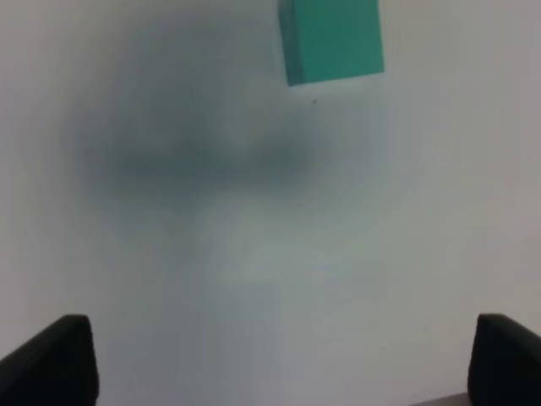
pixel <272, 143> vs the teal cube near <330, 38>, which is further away pixel <272, 143>
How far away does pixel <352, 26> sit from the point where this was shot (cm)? approx. 25.2 centimeters
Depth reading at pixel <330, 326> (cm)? approx. 31.1 centimeters
